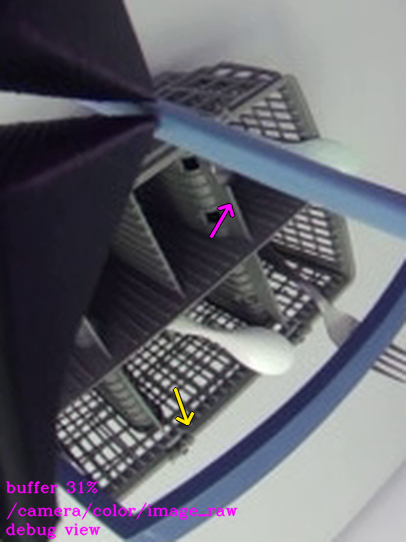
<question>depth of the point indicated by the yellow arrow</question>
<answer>0.340m, roughly.</answer>
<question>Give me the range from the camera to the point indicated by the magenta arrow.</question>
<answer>Maybe 0.321m.</answer>
